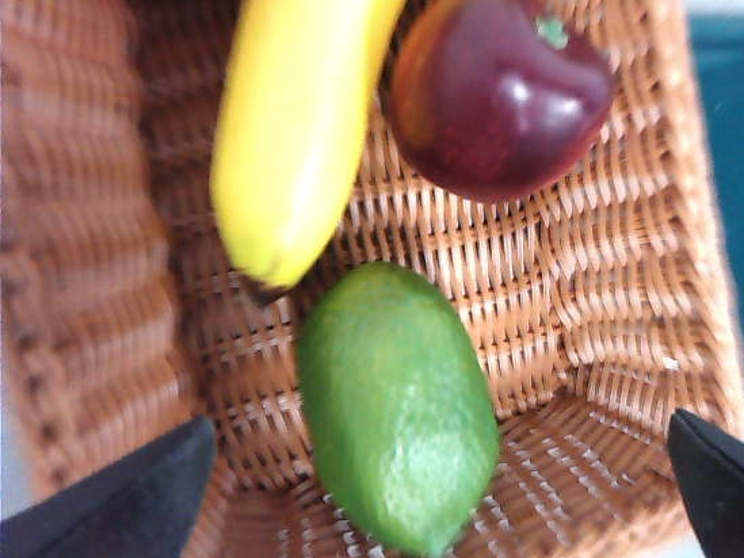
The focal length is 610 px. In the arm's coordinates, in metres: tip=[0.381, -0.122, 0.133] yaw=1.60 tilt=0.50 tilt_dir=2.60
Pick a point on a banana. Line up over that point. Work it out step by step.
Banana: pixel (317, 18)
Going straight down, the gripper lands at: (401, 401)
Offset right in the picture ~ -0.022 m
Offset up in the picture ~ 0.106 m
Picture right, in the arm's axes = (cos(yaw), sin(yaw)) = (cos(1.60), sin(1.60)) = (-0.029, 1.000)
Picture up, in the arm's axes = (-sin(yaw), cos(yaw)) = (-1.000, -0.029)
Move = offset right * picture right + offset up * picture up = -0.022 * (-0.029, 1.000) + 0.106 * (-1.000, -0.029) = (-0.105, -0.025) m
New position = tip + move = (0.381, -0.122) + (-0.105, -0.025) = (0.276, -0.147) m
Length of the move = sqrt((-0.105)**2 + (-0.025)**2) = 0.108 m
Lined up before the move (within 0.02 m)? 0.108 >= 0.02, so no
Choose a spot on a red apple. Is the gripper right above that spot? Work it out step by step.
Red apple: pixel (502, 99)
Going straight down, the gripper lands at: (401, 401)
Offset right in the picture ~ 0.026 m
Offset up in the picture ~ 0.081 m
Picture right, in the arm's axes = (cos(yaw), sin(yaw)) = (cos(1.60), sin(1.60)) = (-0.029, 1.000)
Picture up, in the arm's axes = (-sin(yaw), cos(yaw)) = (-1.000, -0.029)
Move = offset right * picture right + offset up * picture up = 0.026 * (-0.029, 1.000) + 0.081 * (-1.000, -0.029) = (-0.082, 0.024) m
New position = tip + move = (0.381, -0.122) + (-0.082, 0.024) = (0.299, -0.098) m
Length of the move = sqrt((-0.082)**2 + 0.024**2) = 0.085 m
Lined up (within 0.02 m)? 0.085 >= 0.02, so no
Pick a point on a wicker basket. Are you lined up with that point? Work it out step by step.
Wicker basket: pixel (586, 287)
Going straight down, the gripper lands at: (401, 401)
Offset right in the picture ~ 0.078 m
Offset up in the picture ~ 0.033 m
Picture right, in the arm's axes = (cos(yaw), sin(yaw)) = (cos(1.60), sin(1.60)) = (-0.029, 1.000)
Picture up, in the arm's axes = (-sin(yaw), cos(yaw)) = (-1.000, -0.029)
Move = offset right * picture right + offset up * picture up = 0.078 * (-0.029, 1.000) + 0.033 * (-1.000, -0.029) = (-0.035, 0.077) m
New position = tip + move = (0.381, -0.122) + (-0.035, 0.077) = (0.346, -0.045) m
Length of the move = sqrt((-0.035)**2 + 0.077**2) = 0.085 m
Lined up (within 0.02 m)? 0.085 >= 0.02, so no
